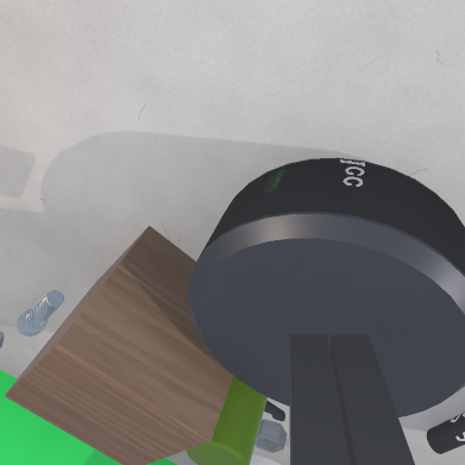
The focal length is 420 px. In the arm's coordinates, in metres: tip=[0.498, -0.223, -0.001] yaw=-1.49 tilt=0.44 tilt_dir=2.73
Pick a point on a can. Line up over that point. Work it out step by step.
Can: pixel (343, 280)
Spot straight below the gripper: (339, 295)
Offset right in the picture ≈ 0.000 m
Offset up in the picture ≈ 0.006 m
Picture right, in the arm's axes = (cos(yaw), sin(yaw)) = (cos(-1.49), sin(-1.49)) = (0.081, -0.997)
Picture up, in the arm's axes = (-sin(yaw), cos(yaw)) = (0.997, 0.081)
Move = offset right * picture right + offset up * picture up = 0.000 * (0.081, -0.997) + 0.006 * (0.997, 0.081) = (0.006, 0.000) m
New position = tip + move = (0.498, -0.223) + (0.006, 0.000) = (0.504, -0.223) m
Distance to move = sqrt(0.006^2 + 0.000^2) = 0.006 m
Lined up before moving (within 0.02 m)? 0.006 < 0.02, so yes
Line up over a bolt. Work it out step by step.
Bolt: pixel (36, 319)
Spot straight below the gripper: (339, 295)
Offset right in the picture ≈ -0.141 m
Offset up in the picture ≈ -0.077 m
Picture right, in the arm's axes = (cos(yaw), sin(yaw)) = (cos(-1.49), sin(-1.49)) = (0.081, -0.997)
Picture up, in the arm's axes = (-sin(yaw), cos(yaw)) = (0.997, 0.081)
Move = offset right * picture right + offset up * picture up = -0.141 * (0.081, -0.997) + (-0.077) * (0.997, 0.081) = (-0.088, 0.134) m
New position = tip + move = (0.498, -0.223) + (-0.088, 0.134) = (0.410, -0.089) m
Distance to move = sqrt((-0.088)^2 + 0.134^2) = 0.160 m
Lined up before moving (within 0.02 m)? 0.160 >= 0.02, so no
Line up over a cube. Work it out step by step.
Cube: pixel (131, 363)
Spot straight below the gripper: (339, 295)
Offset right in the picture ≈ -0.059 m
Offset up in the picture ≈ -0.030 m
Picture right, in the arm's axes = (cos(yaw), sin(yaw)) = (cos(-1.49), sin(-1.49)) = (0.081, -0.997)
Picture up, in the arm's axes = (-sin(yaw), cos(yaw)) = (0.997, 0.081)
Move = offset right * picture right + offset up * picture up = -0.059 * (0.081, -0.997) + (-0.030) * (0.997, 0.081) = (-0.035, 0.056) m
New position = tip + move = (0.498, -0.223) + (-0.035, 0.056) = (0.463, -0.167) m
Distance to move = sqrt((-0.035)^2 + 0.056^2) = 0.066 m
Lined up before moving (within 0.02 m)? 0.066 >= 0.02, so no
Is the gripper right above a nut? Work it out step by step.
Nut: pixel (271, 433)
Spot straight below the gripper: (339, 295)
Offset right in the picture ≈ -0.028 m
Offset up in the picture ≈ -0.142 m
Picture right, in the arm's axes = (cos(yaw), sin(yaw)) = (cos(-1.49), sin(-1.49)) = (0.081, -0.997)
Picture up, in the arm's axes = (-sin(yaw), cos(yaw)) = (0.997, 0.081)
Move = offset right * picture right + offset up * picture up = -0.028 * (0.081, -0.997) + (-0.142) * (0.997, 0.081) = (-0.144, 0.016) m
New position = tip + move = (0.498, -0.223) + (-0.144, 0.016) = (0.354, -0.207) m
Distance to move = sqrt((-0.144)^2 + 0.016^2) = 0.145 m
Lined up (within 0.02 m)? 0.145 >= 0.02, so no
